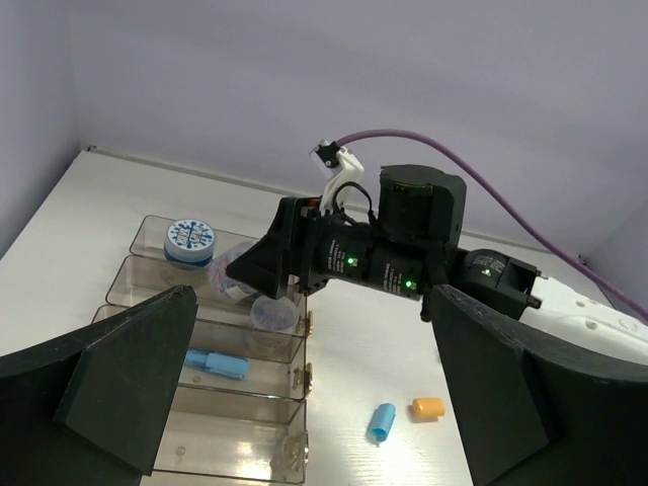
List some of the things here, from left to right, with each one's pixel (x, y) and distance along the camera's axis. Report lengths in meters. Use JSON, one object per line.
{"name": "clear plastic organizer tray", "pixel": [139, 278], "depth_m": 0.499}
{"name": "clear plastic organizer tray", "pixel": [150, 238], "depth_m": 0.516}
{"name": "blue and white round container", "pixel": [190, 241], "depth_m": 0.503}
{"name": "clear plastic organizer tray", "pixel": [210, 434], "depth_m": 0.413}
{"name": "blue marker", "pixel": [234, 368], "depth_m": 0.458}
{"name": "clear plastic organizer tray", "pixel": [277, 366], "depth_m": 0.495}
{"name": "blue plastic cap", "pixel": [380, 426], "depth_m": 0.464}
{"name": "orange plastic cap", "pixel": [427, 408], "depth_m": 0.500}

